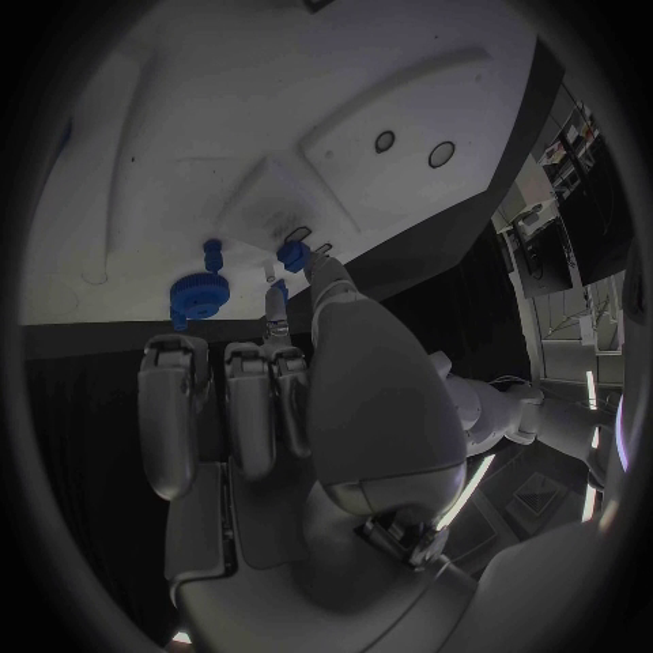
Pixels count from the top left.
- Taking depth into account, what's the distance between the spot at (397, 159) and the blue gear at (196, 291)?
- 180 mm.
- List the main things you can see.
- Robot hand, blue gear, small blue parts, pale surface
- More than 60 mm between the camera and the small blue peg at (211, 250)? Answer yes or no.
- Yes.
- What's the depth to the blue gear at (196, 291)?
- 141 mm.
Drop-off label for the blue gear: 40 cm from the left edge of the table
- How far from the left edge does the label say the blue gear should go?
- The label says it should go 40 cm from the left edge.
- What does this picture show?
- A robot hand reaches toward small blue parts on a pale work surface, with a dim room in the background.
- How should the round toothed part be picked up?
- Grip it gently by its rim
